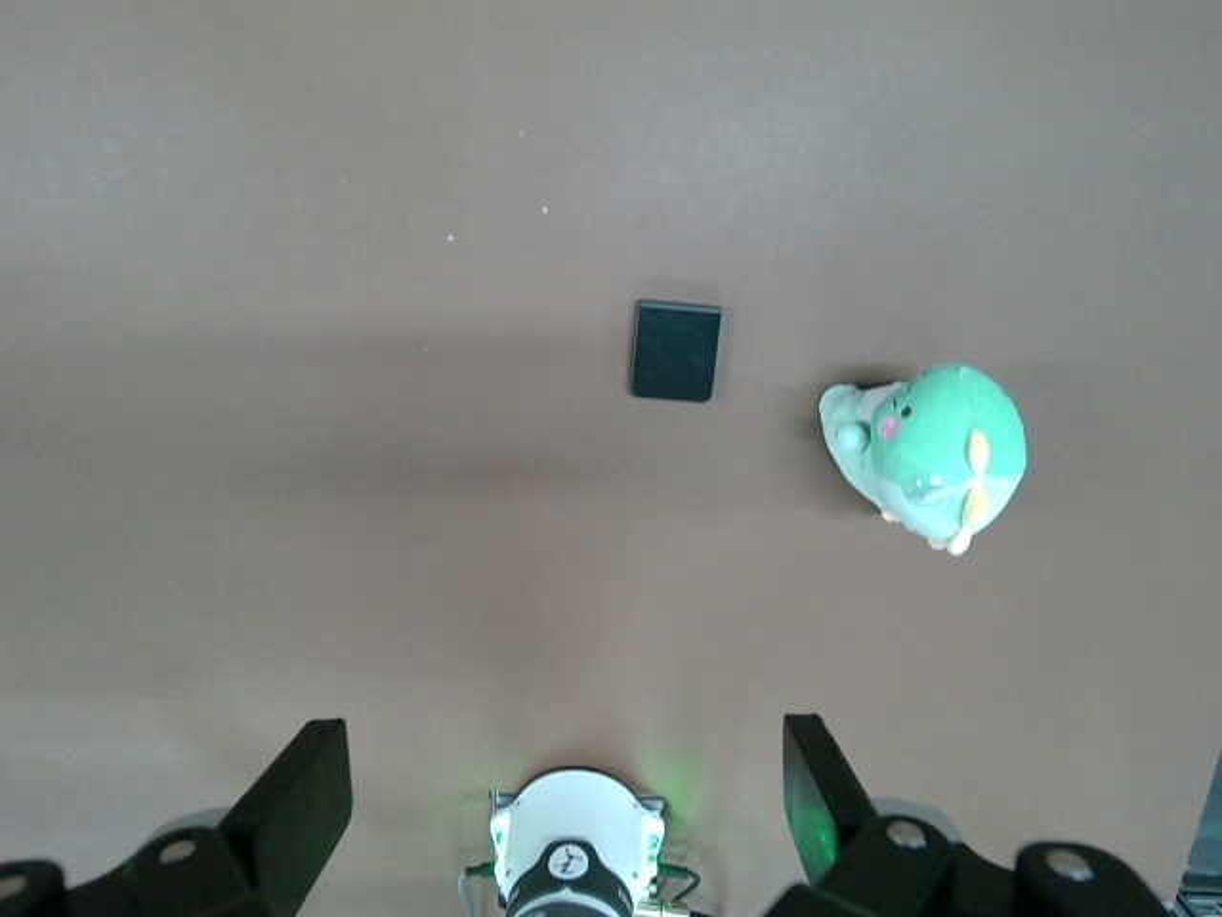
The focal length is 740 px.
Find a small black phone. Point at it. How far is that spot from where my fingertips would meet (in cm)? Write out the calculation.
Where the fingertips would meet: at (566, 730), depth: about 16.4 cm
Small black phone: at (674, 348), depth: about 63.6 cm
Ahead = object depth - fingertip depth = 63.6 - 16.4 = 47.2 cm
Right of the fingertips: about 6.2 cm
Down from the fingertips: about -15.7 cm
Straight-line distance = sqrt(ahead^2 + right^2 + down^2) = sqrt(47.2^2 + 6.2^2 + (-15.7)^2) = 50.1 cm
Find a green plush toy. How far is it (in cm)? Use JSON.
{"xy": [932, 453], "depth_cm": 49.6}
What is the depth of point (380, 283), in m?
0.64
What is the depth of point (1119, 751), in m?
0.77
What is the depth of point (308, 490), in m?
0.70
